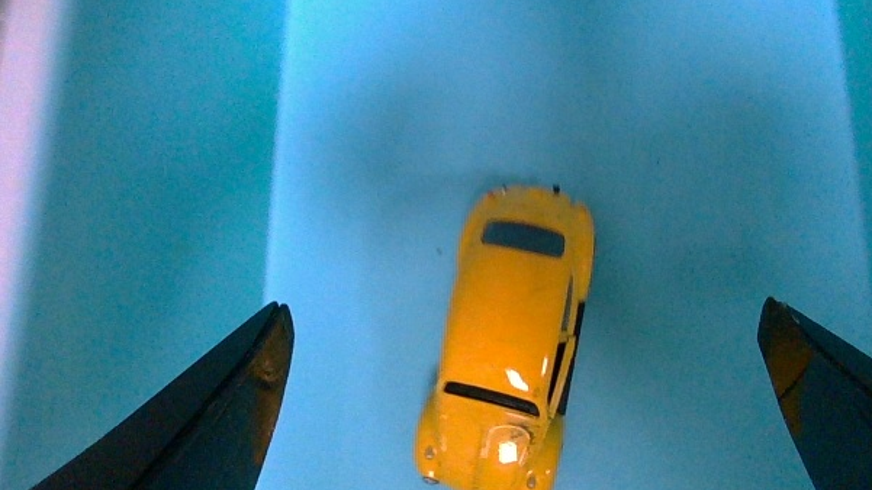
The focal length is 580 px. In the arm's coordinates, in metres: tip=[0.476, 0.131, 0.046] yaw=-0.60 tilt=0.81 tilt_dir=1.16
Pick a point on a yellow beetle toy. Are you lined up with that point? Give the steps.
Yellow beetle toy: pixel (509, 344)
Where the gripper would land if lowered straight down: (537, 323)
Error right in the image: about -0.008 m
Error up in the image: about -0.006 m
Image right, in the arm's axes = (cos(yaw), sin(yaw)) = (cos(-0.60), sin(-0.60)) = (0.825, -0.565)
Image up, in the arm's axes = (-sin(yaw), cos(yaw)) = (0.565, 0.825)
Move = error right * image right + error up * image up = -0.008 * (0.825, -0.565) + (-0.006) * (0.565, 0.825) = (-0.010, 0.000) m
Target = tip + move = (0.476, 0.131) + (-0.010, 0.000) = (0.466, 0.131) m
Distance to move = sqrt((-0.010)^2 + 0.000^2) = 0.010 m
Lined up (within 0.02 m)? 0.010 < 0.02, so yes
